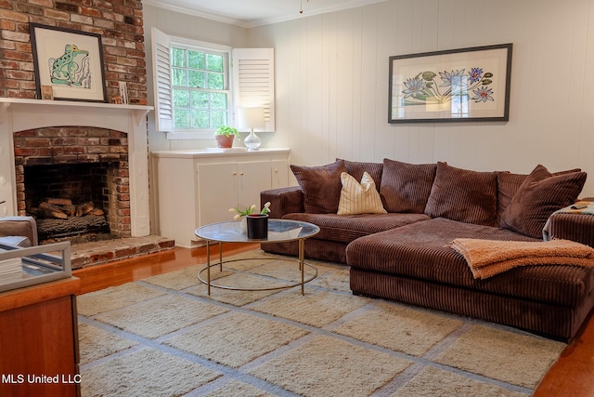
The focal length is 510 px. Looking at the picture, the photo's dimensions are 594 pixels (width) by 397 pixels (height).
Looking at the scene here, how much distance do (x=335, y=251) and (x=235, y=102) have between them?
2560mm

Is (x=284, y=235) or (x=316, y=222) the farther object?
(x=316, y=222)

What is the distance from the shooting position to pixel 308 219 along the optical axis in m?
4.19

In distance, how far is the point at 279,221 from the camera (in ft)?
12.3

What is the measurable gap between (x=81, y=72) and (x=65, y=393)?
3.67 metres

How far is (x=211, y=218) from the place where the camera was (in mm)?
4898

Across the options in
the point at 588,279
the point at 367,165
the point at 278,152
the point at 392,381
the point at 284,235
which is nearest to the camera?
the point at 392,381

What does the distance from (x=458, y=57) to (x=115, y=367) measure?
371cm

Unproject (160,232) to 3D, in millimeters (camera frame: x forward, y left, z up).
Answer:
(5129, 1373, -344)

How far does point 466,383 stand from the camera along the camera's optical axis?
2.10 m

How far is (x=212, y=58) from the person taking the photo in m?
5.67

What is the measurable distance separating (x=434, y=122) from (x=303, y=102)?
1538mm

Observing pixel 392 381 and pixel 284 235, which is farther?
pixel 284 235

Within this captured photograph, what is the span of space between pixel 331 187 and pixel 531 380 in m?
2.60

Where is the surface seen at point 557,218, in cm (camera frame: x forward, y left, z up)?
(293, -149, -12)

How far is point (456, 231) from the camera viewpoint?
3.48 meters

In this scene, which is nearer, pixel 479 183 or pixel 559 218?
pixel 559 218

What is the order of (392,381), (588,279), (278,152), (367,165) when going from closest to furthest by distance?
(392,381) < (588,279) < (367,165) < (278,152)

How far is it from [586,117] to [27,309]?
4077mm

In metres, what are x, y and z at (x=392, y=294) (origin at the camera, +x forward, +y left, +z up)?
(3.08, -0.57, -0.58)

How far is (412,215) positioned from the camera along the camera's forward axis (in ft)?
13.6

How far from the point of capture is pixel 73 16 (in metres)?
4.22

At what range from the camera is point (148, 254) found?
455 centimetres
